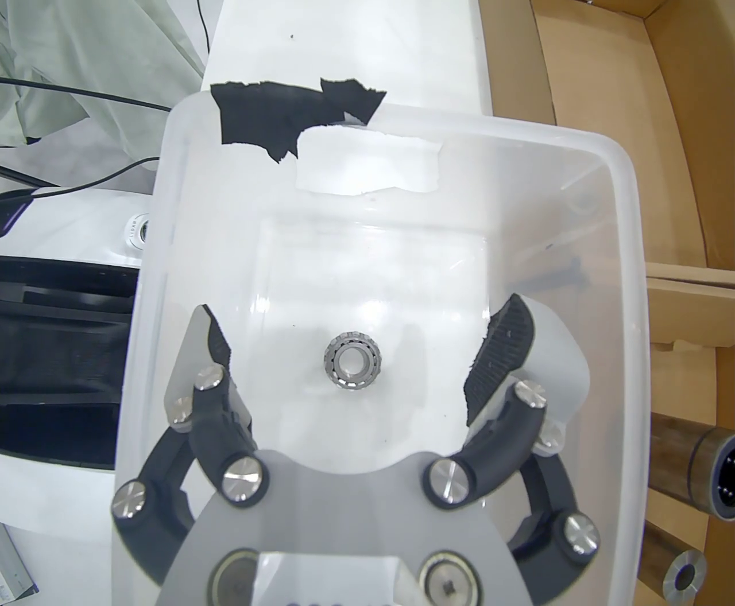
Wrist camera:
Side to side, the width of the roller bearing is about 36 mm.
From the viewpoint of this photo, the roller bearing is 179 mm away.
